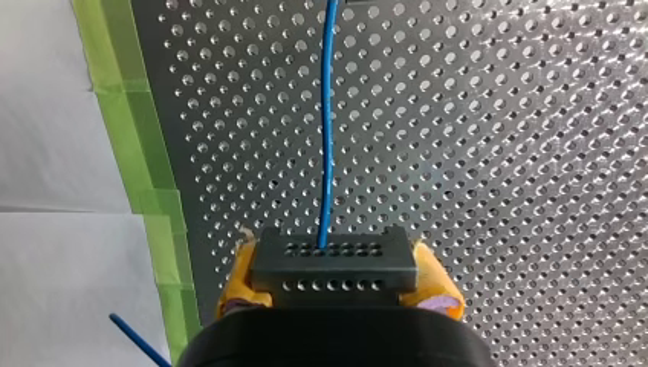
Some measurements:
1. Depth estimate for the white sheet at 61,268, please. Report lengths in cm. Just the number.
49.5
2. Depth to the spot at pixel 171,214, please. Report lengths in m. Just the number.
0.450
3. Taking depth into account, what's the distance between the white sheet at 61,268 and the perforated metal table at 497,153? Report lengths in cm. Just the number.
45.7
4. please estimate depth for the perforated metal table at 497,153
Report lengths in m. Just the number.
0.402
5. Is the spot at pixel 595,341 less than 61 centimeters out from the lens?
Yes
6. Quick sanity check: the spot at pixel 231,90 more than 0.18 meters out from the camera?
Yes
